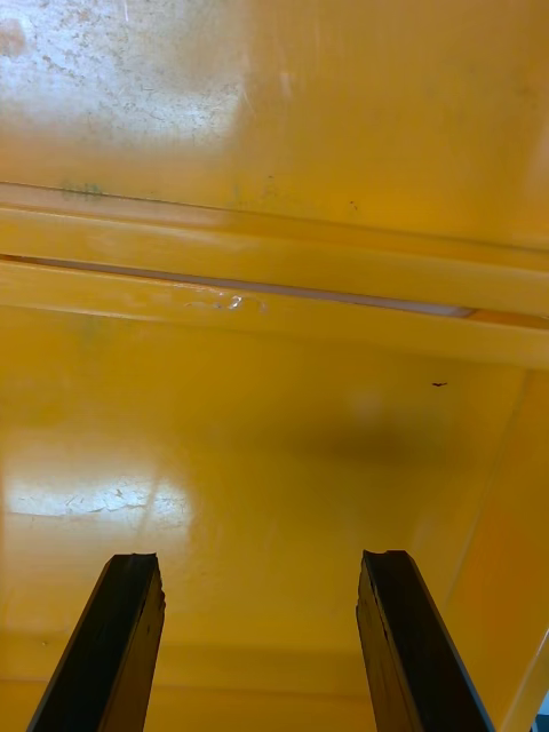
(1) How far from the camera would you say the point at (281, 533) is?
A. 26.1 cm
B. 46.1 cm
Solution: A.
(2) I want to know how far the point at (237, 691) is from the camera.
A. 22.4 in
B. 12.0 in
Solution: B.
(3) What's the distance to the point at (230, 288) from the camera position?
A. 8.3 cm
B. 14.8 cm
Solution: B.
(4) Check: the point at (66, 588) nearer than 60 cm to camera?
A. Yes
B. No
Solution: A.
